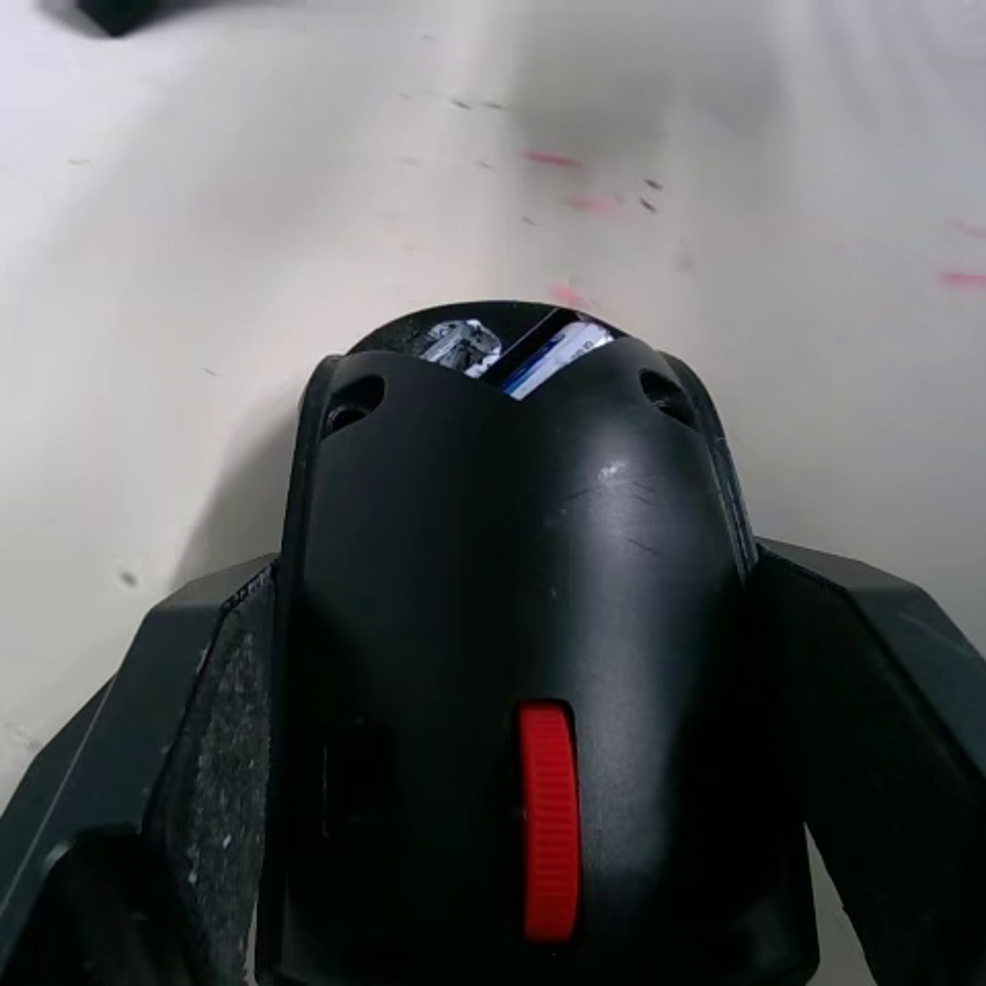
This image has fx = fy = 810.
I'd like the distance from the camera to the red wheel. A rough figure will do. Answer: Depth: 7 centimetres.
Roughly how long would you say the red wheel is? A rough figure will do. Answer: close to 2 centimetres
